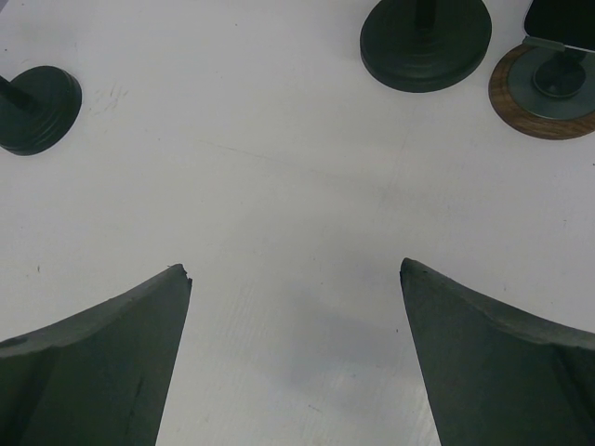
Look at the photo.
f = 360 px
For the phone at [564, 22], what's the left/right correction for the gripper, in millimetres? Approximately 166 mm to the right.
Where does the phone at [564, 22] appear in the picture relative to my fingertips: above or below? In the picture, the phone at [564, 22] is above the fingertips.
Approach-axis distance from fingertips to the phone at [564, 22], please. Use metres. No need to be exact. Looks like 0.16 m.
